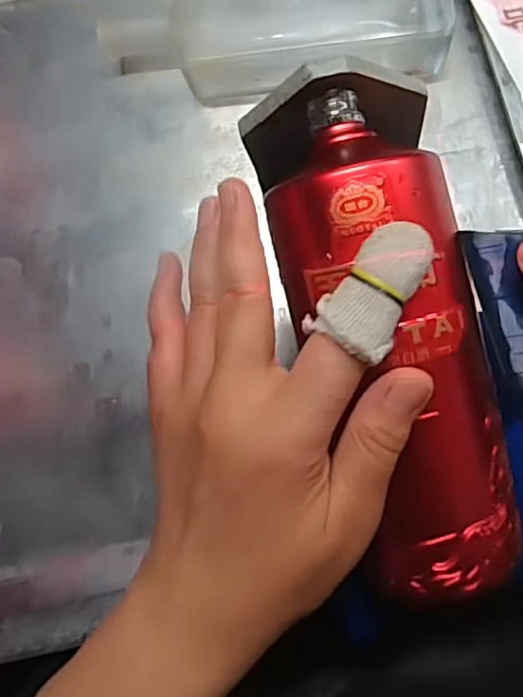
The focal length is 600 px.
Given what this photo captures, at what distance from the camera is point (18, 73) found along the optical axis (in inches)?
16.73

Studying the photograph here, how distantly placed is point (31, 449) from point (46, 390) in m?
0.034

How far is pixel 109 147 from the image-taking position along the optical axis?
1.330 feet

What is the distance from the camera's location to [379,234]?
22.3 cm

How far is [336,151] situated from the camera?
26.2cm

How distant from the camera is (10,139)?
1.378 feet

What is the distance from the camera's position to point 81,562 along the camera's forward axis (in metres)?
0.387

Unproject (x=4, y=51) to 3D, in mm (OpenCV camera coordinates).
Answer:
(-189, -223, 429)

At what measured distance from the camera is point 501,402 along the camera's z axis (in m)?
0.272

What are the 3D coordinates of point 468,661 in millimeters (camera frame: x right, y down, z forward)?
(109, 153, 339)

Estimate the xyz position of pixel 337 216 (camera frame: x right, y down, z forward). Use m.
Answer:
(0.031, -0.055, 0.231)

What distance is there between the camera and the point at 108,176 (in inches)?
15.97

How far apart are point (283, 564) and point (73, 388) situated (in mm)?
209

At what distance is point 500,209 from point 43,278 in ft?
0.971

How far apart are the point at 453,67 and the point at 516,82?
0.162 ft

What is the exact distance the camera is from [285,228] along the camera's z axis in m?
0.256

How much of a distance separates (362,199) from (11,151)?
29.8 centimetres

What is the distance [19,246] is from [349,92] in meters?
0.252
